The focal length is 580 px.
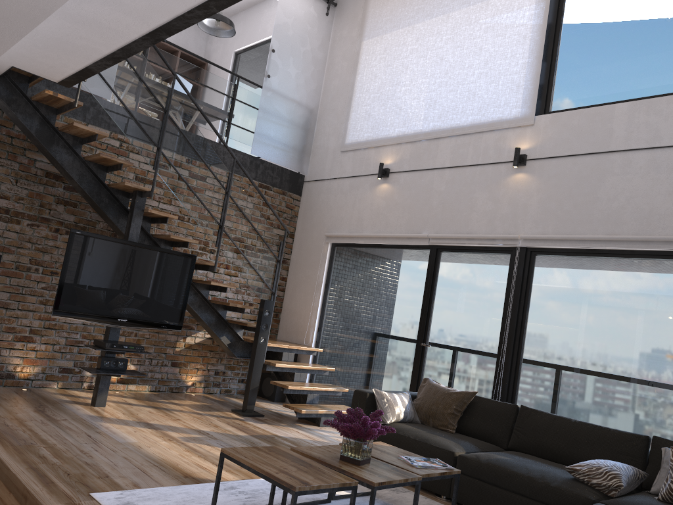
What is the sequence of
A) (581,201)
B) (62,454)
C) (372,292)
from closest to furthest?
(62,454), (581,201), (372,292)

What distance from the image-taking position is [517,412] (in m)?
4.61

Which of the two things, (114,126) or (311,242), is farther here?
(311,242)

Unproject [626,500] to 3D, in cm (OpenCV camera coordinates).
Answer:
(166, 137, 334)

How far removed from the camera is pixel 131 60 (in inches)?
204

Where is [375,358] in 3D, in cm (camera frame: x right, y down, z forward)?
(43, 107, 644)

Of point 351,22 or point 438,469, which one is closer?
point 438,469

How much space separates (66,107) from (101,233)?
1456 millimetres

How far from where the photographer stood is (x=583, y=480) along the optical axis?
360cm

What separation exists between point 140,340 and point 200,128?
16.4 ft

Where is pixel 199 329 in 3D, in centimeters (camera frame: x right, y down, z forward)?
(-161, 80, 684)

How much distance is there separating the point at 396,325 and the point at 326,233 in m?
1.63

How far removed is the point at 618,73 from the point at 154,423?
5.00m

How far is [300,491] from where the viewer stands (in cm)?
264

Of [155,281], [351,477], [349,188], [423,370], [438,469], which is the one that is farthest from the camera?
[349,188]

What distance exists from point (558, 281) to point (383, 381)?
85.7 inches

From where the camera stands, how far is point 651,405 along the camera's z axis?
4.41 metres

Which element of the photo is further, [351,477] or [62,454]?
[62,454]

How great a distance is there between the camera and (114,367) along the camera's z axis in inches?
206

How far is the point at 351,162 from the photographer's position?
23.7 ft

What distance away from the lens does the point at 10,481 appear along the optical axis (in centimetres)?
325

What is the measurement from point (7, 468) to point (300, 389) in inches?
123

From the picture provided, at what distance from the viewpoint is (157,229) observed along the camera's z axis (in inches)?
253
